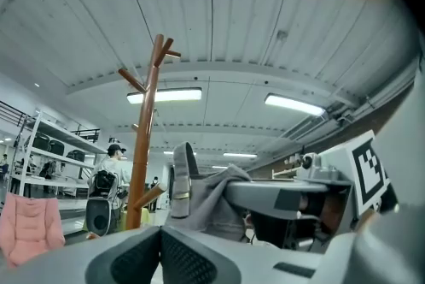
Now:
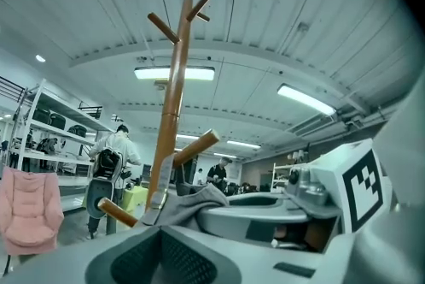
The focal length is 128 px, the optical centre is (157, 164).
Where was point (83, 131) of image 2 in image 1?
[81, 155]
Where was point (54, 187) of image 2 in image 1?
[54, 212]
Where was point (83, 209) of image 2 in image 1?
[83, 232]
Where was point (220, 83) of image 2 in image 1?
[209, 100]
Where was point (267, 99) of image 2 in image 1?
[256, 110]
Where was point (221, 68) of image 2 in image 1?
[208, 86]
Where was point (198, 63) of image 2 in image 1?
[186, 85]
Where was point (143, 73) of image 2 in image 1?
[135, 98]
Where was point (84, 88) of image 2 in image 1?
[82, 113]
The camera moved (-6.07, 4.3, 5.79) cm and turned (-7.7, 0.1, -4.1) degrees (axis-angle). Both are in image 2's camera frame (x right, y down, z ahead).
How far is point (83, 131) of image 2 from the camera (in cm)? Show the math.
In image 1: (81, 155)
Lens distortion: too large to triangulate
Depth by eye ≈ 211.5 cm
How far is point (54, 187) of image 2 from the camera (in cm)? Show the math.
In image 1: (54, 212)
Lens distortion: too large to triangulate
Depth by eye ≈ 115.1 cm
